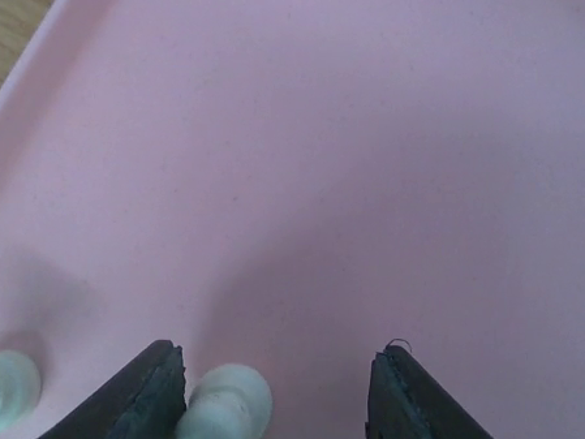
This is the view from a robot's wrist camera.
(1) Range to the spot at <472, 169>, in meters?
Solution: 0.106m.
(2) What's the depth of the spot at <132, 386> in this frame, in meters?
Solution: 0.074m.
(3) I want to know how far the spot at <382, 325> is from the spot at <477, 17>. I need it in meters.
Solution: 0.069m.
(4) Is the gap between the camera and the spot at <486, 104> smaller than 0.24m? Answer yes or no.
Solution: Yes.
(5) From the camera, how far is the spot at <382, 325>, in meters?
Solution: 0.104m.
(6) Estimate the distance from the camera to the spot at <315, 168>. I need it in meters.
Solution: 0.108m.
